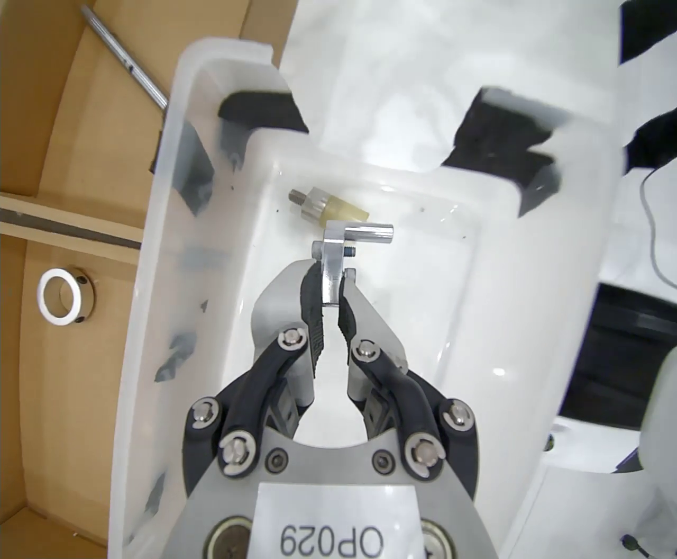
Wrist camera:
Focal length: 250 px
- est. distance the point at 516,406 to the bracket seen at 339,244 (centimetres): 20
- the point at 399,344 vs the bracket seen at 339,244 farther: bracket seen at 339,244
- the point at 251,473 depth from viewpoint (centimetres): 6
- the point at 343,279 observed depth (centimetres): 13
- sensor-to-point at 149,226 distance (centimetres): 11
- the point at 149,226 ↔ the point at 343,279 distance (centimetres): 9
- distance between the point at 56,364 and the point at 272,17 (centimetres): 34
